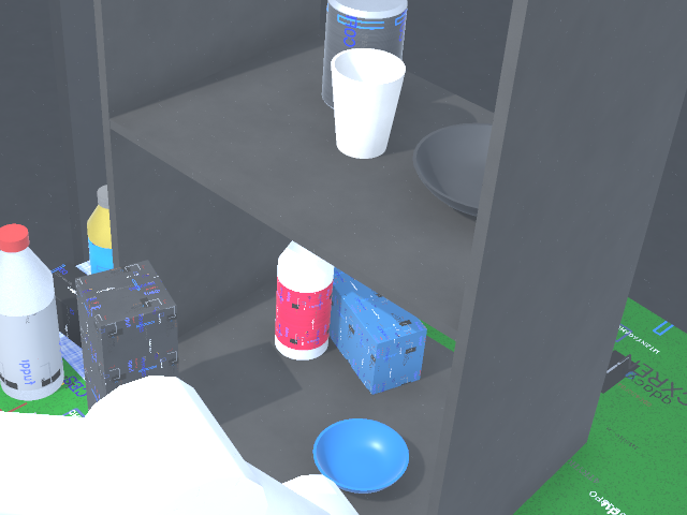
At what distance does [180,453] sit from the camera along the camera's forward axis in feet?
2.190

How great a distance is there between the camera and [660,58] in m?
0.889

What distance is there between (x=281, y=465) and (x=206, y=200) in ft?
0.955

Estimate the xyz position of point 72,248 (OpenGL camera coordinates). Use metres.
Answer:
(-0.672, 0.023, -2.865)

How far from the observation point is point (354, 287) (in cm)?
127.5

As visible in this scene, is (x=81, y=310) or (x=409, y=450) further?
(x=409, y=450)

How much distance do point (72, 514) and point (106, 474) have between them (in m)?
0.040

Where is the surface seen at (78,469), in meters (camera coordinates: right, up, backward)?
(-0.158, -0.126, -0.688)

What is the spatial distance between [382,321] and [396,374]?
0.064 meters

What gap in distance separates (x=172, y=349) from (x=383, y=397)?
26.5 cm

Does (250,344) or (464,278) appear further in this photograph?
(250,344)

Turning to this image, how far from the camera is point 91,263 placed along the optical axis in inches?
52.49

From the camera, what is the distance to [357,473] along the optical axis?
1156mm

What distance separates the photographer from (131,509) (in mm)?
657

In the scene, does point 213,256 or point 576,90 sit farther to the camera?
point 213,256

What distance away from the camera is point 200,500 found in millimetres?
658

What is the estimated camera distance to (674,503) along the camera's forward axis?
1170mm
